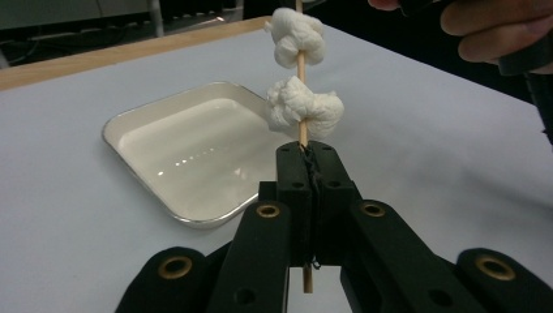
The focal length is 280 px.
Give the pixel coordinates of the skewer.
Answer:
(303, 131)

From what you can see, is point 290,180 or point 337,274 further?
point 337,274

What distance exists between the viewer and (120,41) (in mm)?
1760

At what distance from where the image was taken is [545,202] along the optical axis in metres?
0.264

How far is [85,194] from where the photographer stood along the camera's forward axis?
211mm

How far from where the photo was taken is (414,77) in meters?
0.437

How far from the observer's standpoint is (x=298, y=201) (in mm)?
78

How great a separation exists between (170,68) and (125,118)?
0.135 m

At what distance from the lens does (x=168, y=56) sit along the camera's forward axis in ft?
1.284

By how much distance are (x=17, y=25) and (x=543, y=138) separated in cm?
181.5

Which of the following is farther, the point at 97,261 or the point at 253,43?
the point at 253,43

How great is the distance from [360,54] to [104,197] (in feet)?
1.421

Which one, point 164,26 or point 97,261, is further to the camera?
point 164,26

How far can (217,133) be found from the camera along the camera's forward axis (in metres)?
0.279

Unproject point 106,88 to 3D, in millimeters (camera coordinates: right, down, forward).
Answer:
(-192, -78, 317)

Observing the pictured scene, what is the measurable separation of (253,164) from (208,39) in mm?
342

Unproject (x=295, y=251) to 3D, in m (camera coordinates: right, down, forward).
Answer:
(0.005, 0.027, 0.080)

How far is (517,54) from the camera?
0.490 ft
